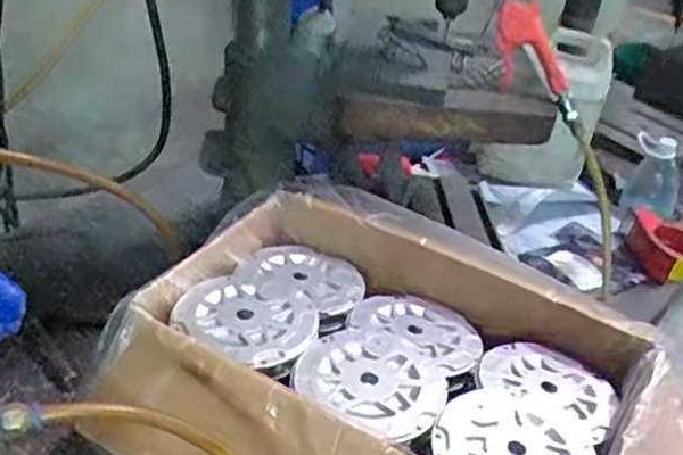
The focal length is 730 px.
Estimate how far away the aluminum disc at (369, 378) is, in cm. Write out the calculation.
Edges: (311, 344), (438, 416)
Real span ≈ 13.3 cm
Span in pixels = √((438 - 311)² + (416 - 344)²) = 146 px
Distance from the camera = focal length · real span / span in pixels = 730 · 13.3 / 146 = 66.5 cm
